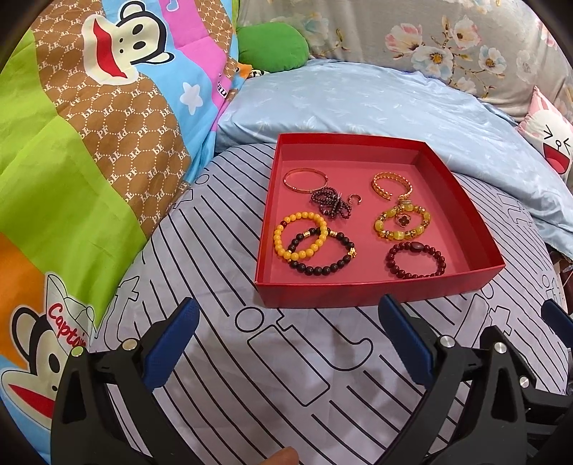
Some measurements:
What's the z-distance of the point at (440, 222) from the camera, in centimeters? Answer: Somewhere near 23.6 cm.
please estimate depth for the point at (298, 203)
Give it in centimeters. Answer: About 27.2 cm from the camera.
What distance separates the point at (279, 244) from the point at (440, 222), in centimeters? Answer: They're about 20.8 cm apart.
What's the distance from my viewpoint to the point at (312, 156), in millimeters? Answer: Close to 326 mm.
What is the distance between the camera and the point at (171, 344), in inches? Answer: The camera is 3.0 in from the point at (171, 344).
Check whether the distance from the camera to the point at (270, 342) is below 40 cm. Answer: yes
